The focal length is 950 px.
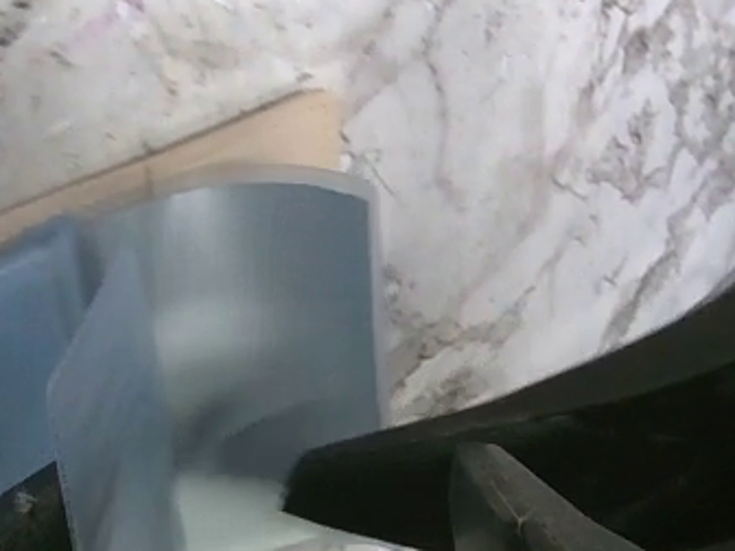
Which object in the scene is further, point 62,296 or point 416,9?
point 416,9

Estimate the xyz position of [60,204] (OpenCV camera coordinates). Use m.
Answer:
(-0.054, -0.012, 0.164)

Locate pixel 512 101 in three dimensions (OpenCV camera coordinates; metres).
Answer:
(0.045, -0.054, 0.303)

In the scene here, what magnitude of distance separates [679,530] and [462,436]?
0.167 ft

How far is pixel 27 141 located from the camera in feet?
0.52

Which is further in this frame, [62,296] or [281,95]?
[281,95]

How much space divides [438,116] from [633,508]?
0.413 feet

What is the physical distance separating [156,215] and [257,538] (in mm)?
85

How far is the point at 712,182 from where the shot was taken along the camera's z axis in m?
0.51

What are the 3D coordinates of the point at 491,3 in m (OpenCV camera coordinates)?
(0.035, -0.077, 0.278)

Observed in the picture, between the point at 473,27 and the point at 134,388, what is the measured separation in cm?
15.8

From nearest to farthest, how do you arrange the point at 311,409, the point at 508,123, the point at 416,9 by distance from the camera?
the point at 311,409, the point at 416,9, the point at 508,123

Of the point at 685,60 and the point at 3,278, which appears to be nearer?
the point at 3,278

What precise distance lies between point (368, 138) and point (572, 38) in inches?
4.80

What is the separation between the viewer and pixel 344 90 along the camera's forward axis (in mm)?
229

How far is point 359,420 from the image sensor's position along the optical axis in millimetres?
215

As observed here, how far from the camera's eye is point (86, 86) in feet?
0.54

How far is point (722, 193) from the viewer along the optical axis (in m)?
0.54

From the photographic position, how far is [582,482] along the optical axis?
18.2 cm

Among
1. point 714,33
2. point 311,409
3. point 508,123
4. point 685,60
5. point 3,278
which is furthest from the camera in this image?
point 714,33

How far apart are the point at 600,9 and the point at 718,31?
149 millimetres

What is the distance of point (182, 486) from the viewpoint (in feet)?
0.64

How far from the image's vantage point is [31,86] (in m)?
0.16
